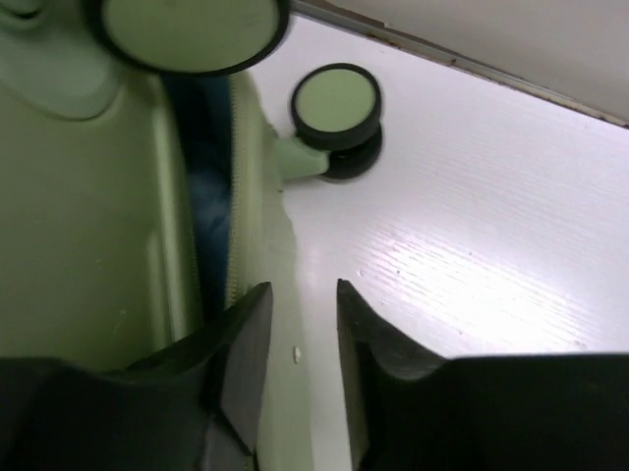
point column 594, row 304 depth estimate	24 cm
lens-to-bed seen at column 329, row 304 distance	can't see any bed
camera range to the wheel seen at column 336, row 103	23 cm
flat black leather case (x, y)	not in frame
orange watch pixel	not in frame
